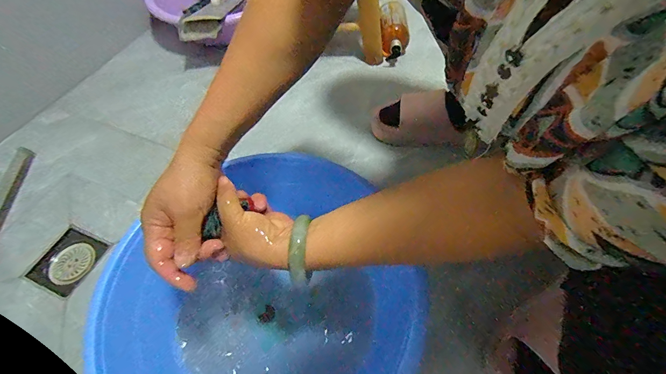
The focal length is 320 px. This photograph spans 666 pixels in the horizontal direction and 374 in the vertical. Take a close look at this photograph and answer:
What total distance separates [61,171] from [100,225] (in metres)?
0.170

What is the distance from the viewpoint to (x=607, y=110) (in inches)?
5.87

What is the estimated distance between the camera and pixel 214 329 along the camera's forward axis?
1.487ft

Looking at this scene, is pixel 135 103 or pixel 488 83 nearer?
pixel 488 83

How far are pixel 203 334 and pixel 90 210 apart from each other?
0.360m

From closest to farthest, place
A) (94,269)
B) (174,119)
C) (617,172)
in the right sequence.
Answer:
(617,172), (94,269), (174,119)

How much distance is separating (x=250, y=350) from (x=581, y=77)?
1.516 feet

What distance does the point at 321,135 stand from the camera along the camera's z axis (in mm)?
693

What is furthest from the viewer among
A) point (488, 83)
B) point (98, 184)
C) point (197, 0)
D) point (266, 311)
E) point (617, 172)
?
point (197, 0)

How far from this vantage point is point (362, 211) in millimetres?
319

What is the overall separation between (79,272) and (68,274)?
17mm

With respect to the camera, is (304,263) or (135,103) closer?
(304,263)

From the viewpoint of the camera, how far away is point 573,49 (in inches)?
6.21

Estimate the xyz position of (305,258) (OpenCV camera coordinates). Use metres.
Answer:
(-0.026, 0.067, 0.301)

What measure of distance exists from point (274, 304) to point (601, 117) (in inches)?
17.64

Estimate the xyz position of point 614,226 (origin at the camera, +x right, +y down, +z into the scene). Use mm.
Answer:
(136, 19, 154)

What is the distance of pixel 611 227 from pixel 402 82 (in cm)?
67.5

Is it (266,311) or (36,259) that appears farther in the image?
(36,259)

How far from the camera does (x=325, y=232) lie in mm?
311

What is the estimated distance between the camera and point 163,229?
308mm

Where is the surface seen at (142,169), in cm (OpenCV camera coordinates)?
(-39.4, -3.6, 66.1)

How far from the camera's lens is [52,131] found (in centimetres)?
72.3

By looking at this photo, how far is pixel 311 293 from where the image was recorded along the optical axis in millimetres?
493
